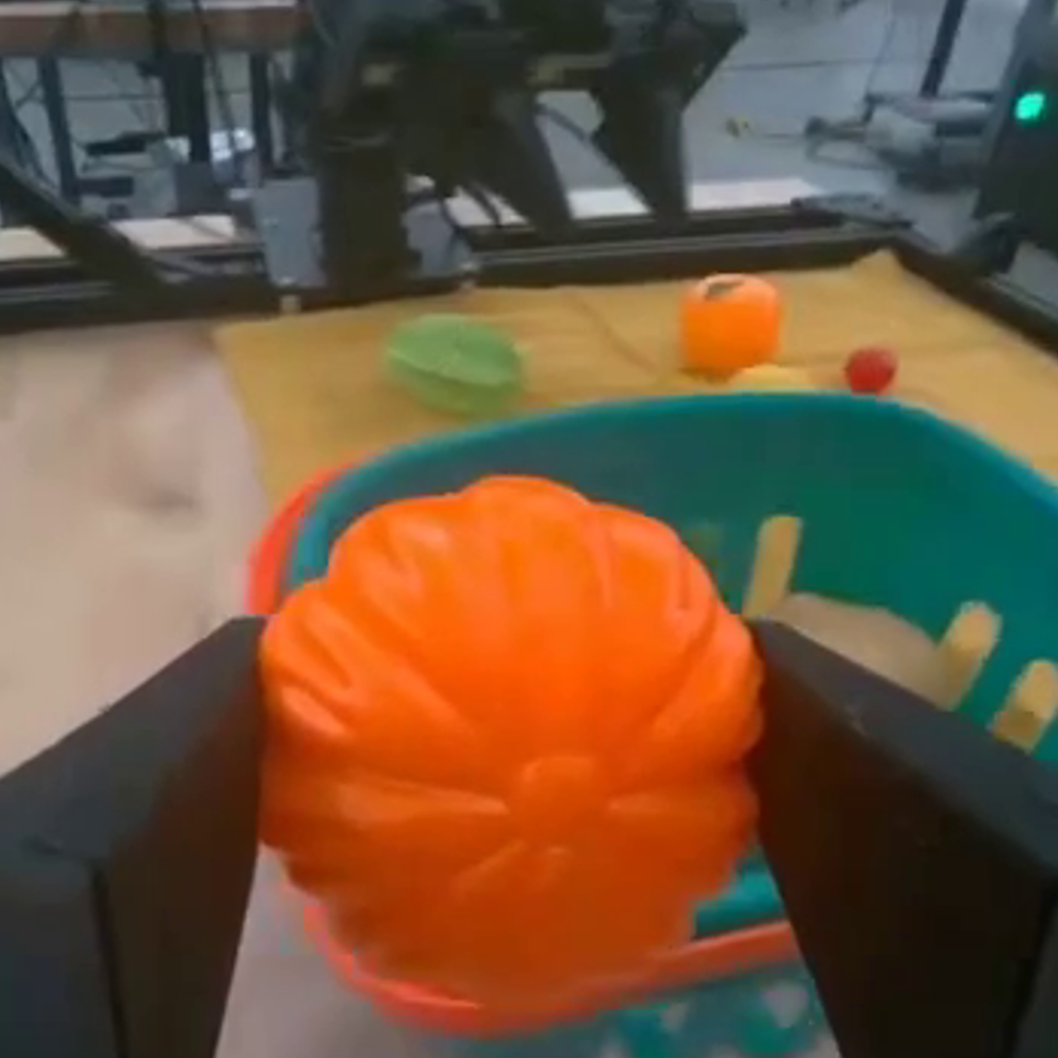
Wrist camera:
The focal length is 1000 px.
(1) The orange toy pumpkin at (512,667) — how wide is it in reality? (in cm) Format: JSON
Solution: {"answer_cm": 4.5}
